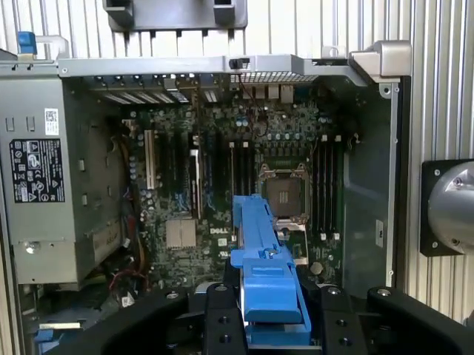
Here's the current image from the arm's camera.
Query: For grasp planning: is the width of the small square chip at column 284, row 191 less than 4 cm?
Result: no
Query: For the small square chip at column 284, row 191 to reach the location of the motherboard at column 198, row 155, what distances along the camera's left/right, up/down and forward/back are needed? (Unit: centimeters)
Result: left: 12.1, up: 4.9, back: 7.8
